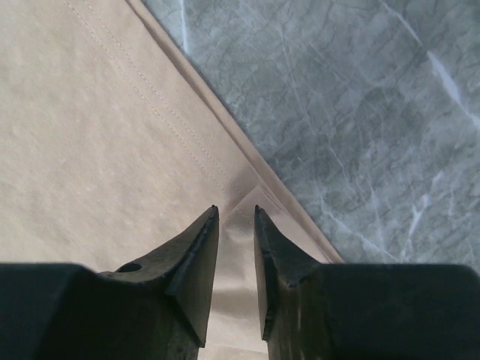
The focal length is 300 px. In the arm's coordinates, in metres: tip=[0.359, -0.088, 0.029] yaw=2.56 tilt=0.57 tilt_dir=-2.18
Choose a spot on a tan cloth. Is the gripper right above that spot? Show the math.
Tan cloth: pixel (121, 145)
Spot straight below the gripper: (236, 200)
Gap right in the image ≈ -0.061 m
Gap up in the image ≈ 0.032 m
Image right, in the arm's axes = (cos(yaw), sin(yaw)) = (cos(2.56), sin(2.56)) = (-0.836, 0.549)
Image up, in the arm's axes = (-sin(yaw), cos(yaw)) = (-0.549, -0.836)
Move = gap right * image right + gap up * image up = -0.061 * (-0.836, 0.549) + 0.032 * (-0.549, -0.836) = (0.033, -0.060) m
New position = tip + move = (0.359, -0.088) + (0.033, -0.060) = (0.392, -0.148) m
Distance to move = sqrt(0.033^2 + (-0.060)^2) = 0.068 m
Lined up (within 0.02 m)? 0.068 >= 0.02, so no
